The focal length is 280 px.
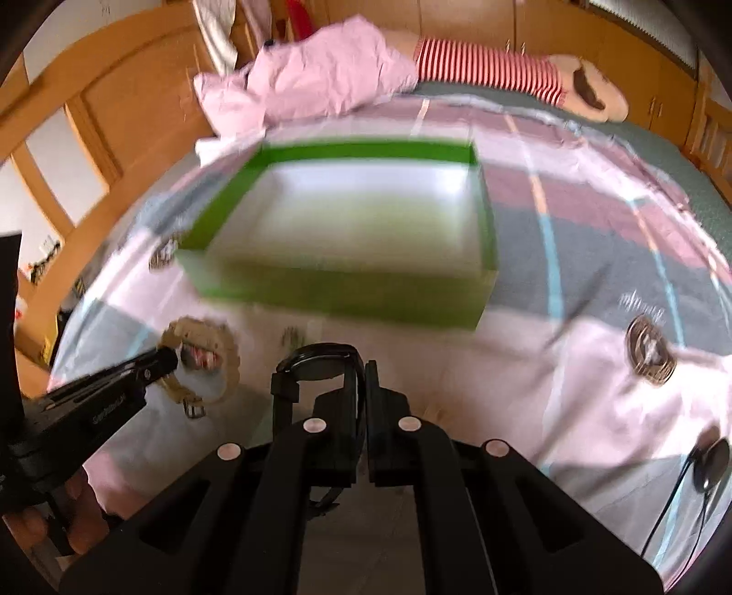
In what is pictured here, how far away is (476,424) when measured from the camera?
0.576ft

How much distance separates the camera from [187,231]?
23.5 cm

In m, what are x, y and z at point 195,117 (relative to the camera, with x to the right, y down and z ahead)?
(-0.411, -0.449, 0.502)

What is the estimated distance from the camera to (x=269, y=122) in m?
0.480

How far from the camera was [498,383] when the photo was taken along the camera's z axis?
0.623 feet

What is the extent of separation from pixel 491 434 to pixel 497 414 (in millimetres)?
16

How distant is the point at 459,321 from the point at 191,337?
0.191 meters

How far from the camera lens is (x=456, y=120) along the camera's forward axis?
47.2cm

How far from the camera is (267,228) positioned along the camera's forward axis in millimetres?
328

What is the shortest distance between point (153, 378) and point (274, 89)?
66.4 centimetres

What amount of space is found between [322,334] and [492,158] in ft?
1.223

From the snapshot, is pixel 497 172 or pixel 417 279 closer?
pixel 417 279

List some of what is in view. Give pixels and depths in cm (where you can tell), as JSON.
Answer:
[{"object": "red-striped plush toy", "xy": [503, 69]}, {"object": "pink pillow", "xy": [311, 78], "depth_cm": 48.8}, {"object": "black watch", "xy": [320, 366], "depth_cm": 11.9}, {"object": "cream watch", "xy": [201, 371], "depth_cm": 22.7}]

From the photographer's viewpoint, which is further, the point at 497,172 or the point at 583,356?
the point at 497,172

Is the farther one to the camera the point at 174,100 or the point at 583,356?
the point at 174,100

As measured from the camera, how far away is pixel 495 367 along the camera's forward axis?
0.648 feet

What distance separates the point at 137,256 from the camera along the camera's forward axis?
1.089 ft

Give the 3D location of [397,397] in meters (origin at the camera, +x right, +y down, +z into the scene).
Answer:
(0.013, 0.034, 0.093)
